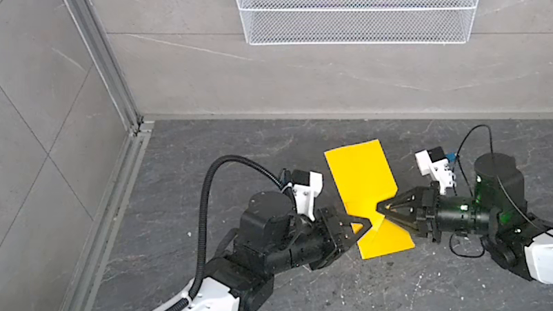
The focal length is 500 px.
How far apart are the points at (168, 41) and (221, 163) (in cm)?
53.3
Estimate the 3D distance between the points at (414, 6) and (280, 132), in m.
0.468
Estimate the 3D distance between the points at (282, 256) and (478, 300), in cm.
43.4
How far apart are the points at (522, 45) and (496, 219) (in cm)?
56.2
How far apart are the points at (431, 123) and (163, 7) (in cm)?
65.6
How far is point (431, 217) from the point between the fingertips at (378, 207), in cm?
11.0
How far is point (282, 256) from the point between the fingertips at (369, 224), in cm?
16.9
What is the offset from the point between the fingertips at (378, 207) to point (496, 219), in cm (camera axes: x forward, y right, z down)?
-11.1, 16.0, 0.6
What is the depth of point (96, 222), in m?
1.103
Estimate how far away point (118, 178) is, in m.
1.173
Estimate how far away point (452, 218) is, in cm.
75.3
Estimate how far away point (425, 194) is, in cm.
74.8
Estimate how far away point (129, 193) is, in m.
1.101
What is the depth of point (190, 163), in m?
1.151
